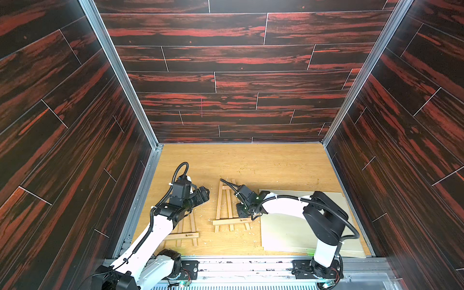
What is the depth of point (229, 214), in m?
0.886
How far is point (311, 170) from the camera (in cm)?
108.6
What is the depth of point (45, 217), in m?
0.524
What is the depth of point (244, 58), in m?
0.808
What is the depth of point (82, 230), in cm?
65.7
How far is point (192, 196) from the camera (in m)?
0.725
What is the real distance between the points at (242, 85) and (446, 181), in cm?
84.4
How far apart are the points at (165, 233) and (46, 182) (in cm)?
38.6
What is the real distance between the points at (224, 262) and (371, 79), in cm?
109.2
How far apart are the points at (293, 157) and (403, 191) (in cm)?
54.8
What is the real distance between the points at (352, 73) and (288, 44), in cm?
38.5
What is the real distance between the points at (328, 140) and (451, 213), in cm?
73.3
